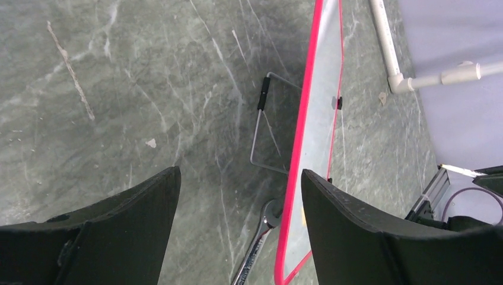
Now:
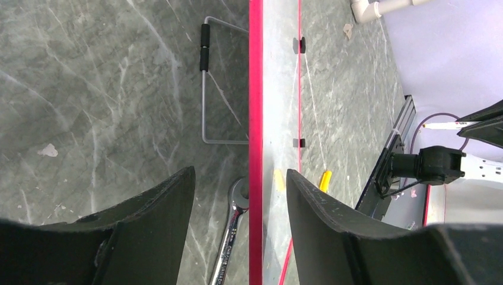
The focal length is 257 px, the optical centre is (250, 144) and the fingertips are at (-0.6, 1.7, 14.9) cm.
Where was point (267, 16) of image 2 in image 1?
[314, 77]
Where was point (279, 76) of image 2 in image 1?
[317, 126]
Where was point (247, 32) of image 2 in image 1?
[297, 86]
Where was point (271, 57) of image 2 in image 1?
[313, 109]
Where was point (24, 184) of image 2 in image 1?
[133, 161]
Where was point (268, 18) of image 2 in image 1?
[315, 79]
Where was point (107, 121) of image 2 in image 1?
[189, 132]
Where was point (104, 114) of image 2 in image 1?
[188, 127]
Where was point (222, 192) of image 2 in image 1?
[256, 206]
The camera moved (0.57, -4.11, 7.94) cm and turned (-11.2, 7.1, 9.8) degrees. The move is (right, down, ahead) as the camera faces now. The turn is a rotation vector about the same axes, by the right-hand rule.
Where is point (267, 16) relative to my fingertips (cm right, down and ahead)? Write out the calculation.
Same point in image 1: (314, 77)
Lens distortion: small
Without the rotation = (314, 77) rotated by (11.2, -7.1, -9.8) degrees = (267, 14)
Shift in y = 14 − 16 = -2 px, too small to triangulate
Depth by eye ≈ 13.0 cm
Right of the camera = (x − centre x) × depth ÷ focal length = (267 − 250) × 13.0 ÷ 257 = 0.9 cm
Down from the camera = (y − centre y) × depth ÷ focal length = (16 − 144) × 13.0 ÷ 257 = -6.5 cm
Offset = (right, down, depth) − fingertips = (0.9, -6.5, 13.0) − (-0.6, 1.7, 14.9) = (1.5, -8.2, -1.9) cm
If I closed now, would that point be between the fingertips? no
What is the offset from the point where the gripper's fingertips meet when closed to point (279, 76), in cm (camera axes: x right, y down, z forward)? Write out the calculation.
Same point in image 1: (317, 126)
Lens distortion: small
Without the rotation = (317, 126) rotated by (11.2, -7.1, -9.8) degrees = (277, 67)
Shift in y = 67 − 76 = -9 px, too small to triangulate
Depth by eye ≈ 16.2 cm
Right of the camera = (x − centre x) × depth ÷ focal length = (279 − 250) × 16.2 ÷ 257 = 1.8 cm
Down from the camera = (y − centre y) × depth ÷ focal length = (76 − 144) × 16.2 ÷ 257 = -4.3 cm
Offset = (right, down, depth) − fingertips = (1.8, -4.3, 16.2) − (-0.6, 1.7, 14.9) = (2.4, -6.0, 1.3) cm
If I closed now, would that point be between the fingertips? no
